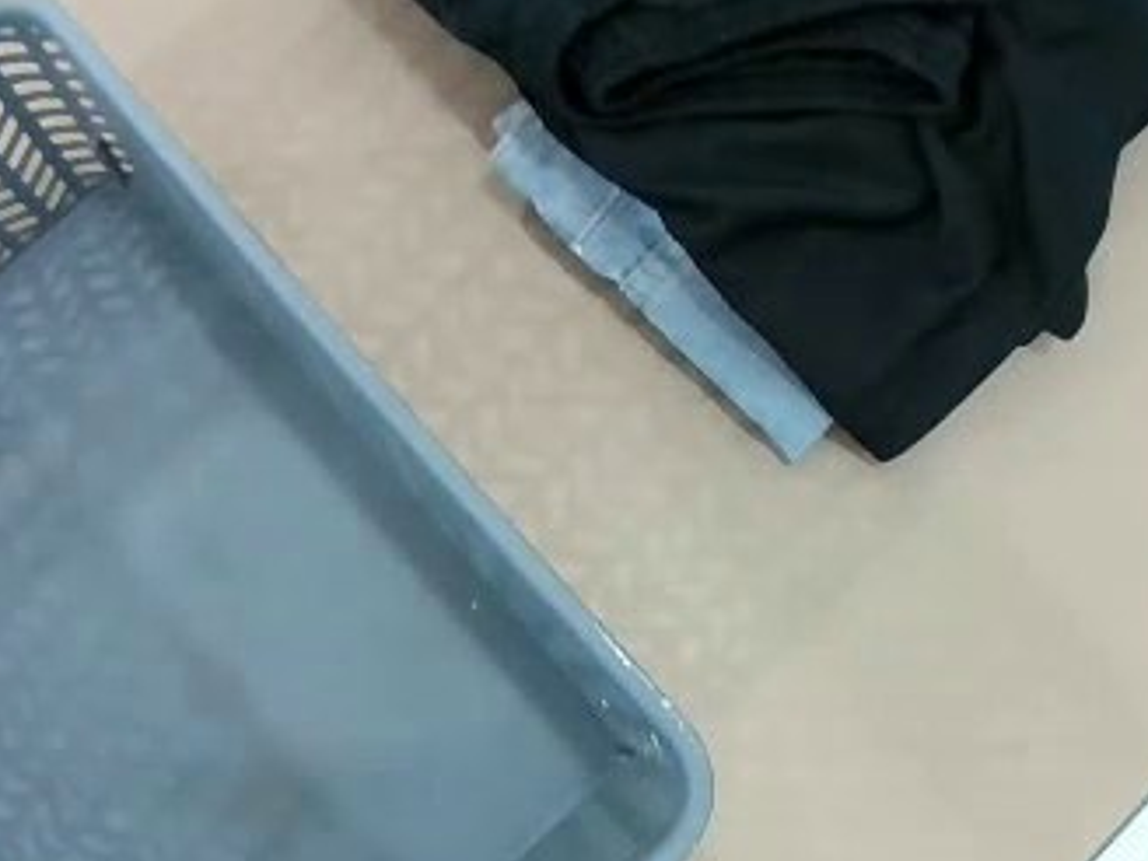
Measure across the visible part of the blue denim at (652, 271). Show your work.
Real size ≈ 15.5 cm
Endpoints: (498, 117), (818, 436)
Size in pixels = √((818 - 498)² + (436 - 117)²) = 452 px
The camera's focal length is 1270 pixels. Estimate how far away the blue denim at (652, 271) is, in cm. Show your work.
Depth = focal length · real size / size in pixels = 1270 · 15.5 / 452 = 43.6 cm
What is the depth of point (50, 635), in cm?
40.9
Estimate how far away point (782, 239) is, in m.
0.393
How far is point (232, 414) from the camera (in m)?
0.416
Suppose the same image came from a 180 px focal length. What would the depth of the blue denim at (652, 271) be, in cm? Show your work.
Depth = focal length · real size / size in pixels = 180 · 15.5 / 452 = 6.2 cm
